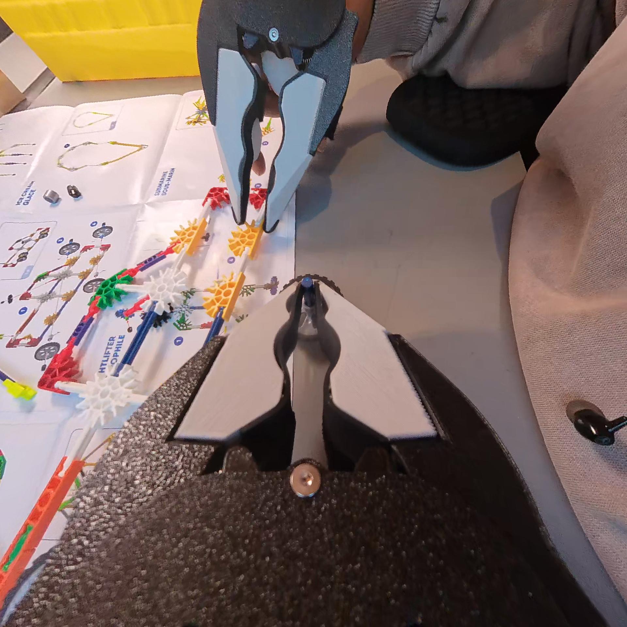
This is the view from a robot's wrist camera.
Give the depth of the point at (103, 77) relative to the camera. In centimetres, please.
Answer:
That's 35.8cm.
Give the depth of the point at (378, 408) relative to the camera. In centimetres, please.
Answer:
That's 7.1cm.
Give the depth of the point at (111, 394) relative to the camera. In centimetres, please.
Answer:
That's 15.6cm.
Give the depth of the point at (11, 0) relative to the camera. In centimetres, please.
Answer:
That's 29.0cm.
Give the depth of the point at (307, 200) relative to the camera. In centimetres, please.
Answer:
That's 23.5cm.
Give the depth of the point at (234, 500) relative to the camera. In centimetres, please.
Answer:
That's 4.9cm.
